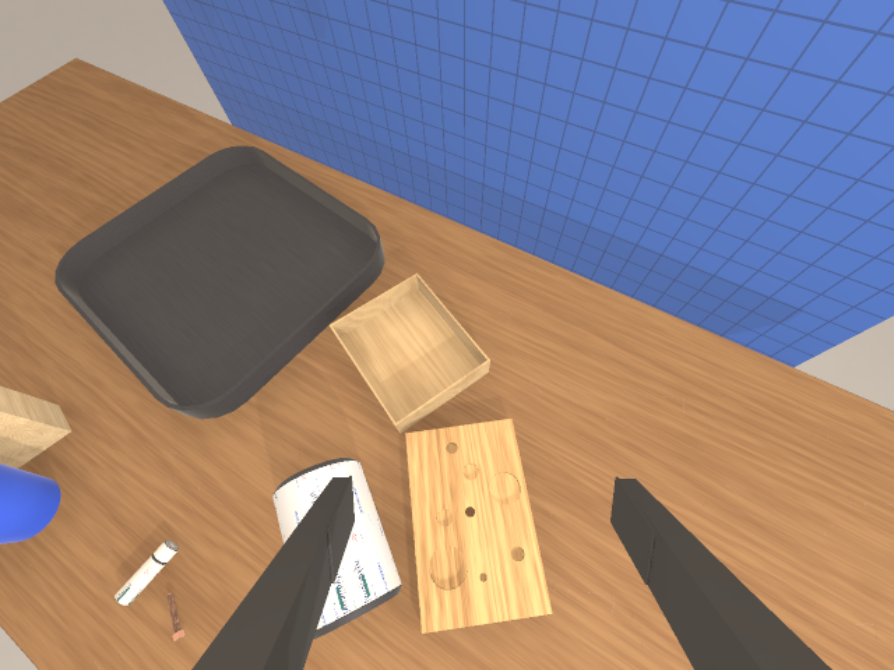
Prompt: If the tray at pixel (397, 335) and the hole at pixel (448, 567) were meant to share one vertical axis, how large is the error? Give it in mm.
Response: 204

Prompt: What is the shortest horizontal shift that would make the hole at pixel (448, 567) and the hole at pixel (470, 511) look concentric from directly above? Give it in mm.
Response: 46

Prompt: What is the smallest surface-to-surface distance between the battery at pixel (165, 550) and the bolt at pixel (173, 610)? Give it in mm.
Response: 20

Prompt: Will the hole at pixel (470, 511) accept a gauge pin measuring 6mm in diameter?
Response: Yes

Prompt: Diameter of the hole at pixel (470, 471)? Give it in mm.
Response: 14

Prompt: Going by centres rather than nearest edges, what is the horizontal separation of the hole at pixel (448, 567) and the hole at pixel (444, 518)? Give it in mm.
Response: 37

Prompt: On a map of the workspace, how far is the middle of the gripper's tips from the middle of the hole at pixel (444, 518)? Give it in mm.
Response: 22

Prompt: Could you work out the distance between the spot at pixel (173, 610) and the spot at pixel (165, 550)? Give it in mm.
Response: 48

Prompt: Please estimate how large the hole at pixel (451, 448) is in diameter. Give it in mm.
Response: 10

